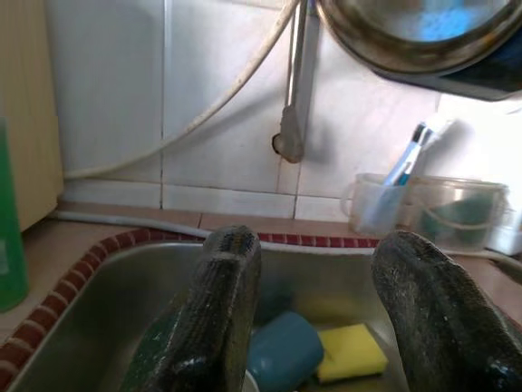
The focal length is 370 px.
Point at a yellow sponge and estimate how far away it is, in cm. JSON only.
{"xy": [353, 354], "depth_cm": 46.2}
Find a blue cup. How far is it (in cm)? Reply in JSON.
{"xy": [285, 353], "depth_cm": 39.7}
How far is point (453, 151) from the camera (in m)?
0.543
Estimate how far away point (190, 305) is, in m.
0.064
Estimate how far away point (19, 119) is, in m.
0.333
